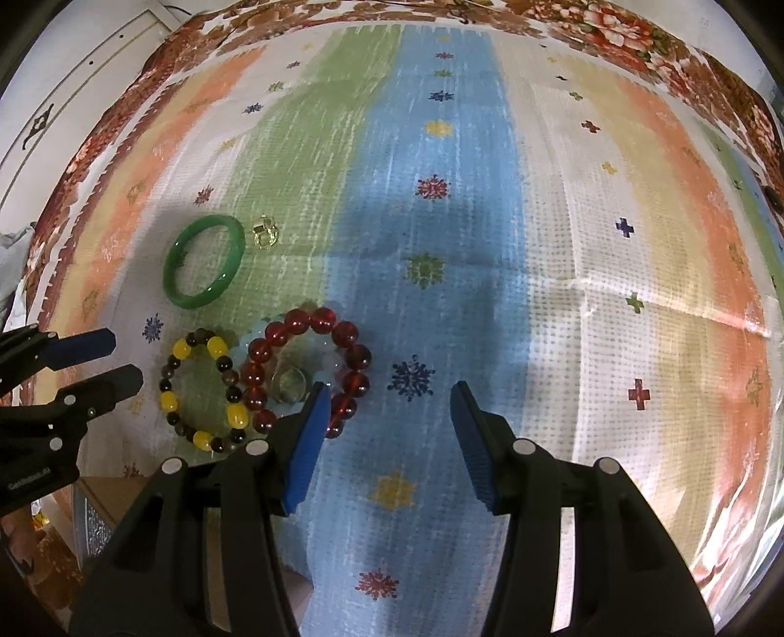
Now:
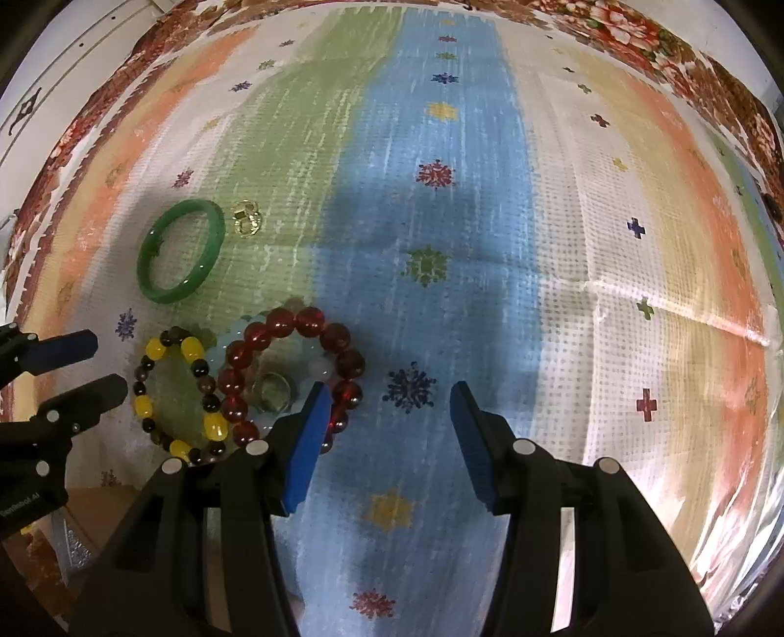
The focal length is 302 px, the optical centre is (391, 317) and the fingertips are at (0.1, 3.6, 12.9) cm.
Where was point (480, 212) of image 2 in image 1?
[473, 221]
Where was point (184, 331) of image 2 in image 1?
[209, 332]
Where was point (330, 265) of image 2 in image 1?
[339, 272]
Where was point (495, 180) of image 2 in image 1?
[487, 190]
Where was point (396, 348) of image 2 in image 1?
[398, 343]
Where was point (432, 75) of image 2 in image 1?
[429, 93]
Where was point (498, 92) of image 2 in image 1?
[491, 106]
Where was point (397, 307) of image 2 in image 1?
[399, 307]
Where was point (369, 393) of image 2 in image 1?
[375, 383]
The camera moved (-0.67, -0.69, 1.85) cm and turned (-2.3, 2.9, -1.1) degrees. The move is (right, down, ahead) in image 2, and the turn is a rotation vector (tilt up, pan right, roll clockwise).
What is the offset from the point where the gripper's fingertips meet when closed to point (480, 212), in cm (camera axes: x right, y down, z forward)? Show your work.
In image 1: (473, 221)
Lens distortion: too large to triangulate
Estimated depth ≈ 15.1 cm
Right of the camera ≈ 4.8 cm
Down from the camera ≈ -5.6 cm
Offset = (right, down, depth) - fingertips = (4.8, -5.6, 15.1) - (0.1, 3.6, 12.9) = (4.7, -9.2, 2.2) cm
Between the fingers? no
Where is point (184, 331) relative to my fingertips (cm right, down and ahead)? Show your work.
In image 1: (209, 332)
Lens distortion: significant, but it mostly cancels in the depth
Corrected for the turn = (209, 332) rotated by (2.3, -2.9, 1.1) degrees = (188, 316)
Shift in y = 316 - 331 = -15 px
Pixels from centre = 316 - 317 = -1 px
Depth = (focal length * move down - pixels from centre * move ahead) / shift = (302 * (-0.69) - (-1) * 1.85) / (-15) = (-208.38 - (-1.85)) / (-15) = -206.53 / (-15) = 13.8 cm
Right of the camera ≈ -11.5 cm
Down from the camera ≈ 0.8 cm
Offset = (right, down, depth) - fingertips = (-11.5, 0.8, 13.8) - (0.1, 3.6, 12.9) = (-11.6, -2.8, 0.9) cm
Between the fingers? no
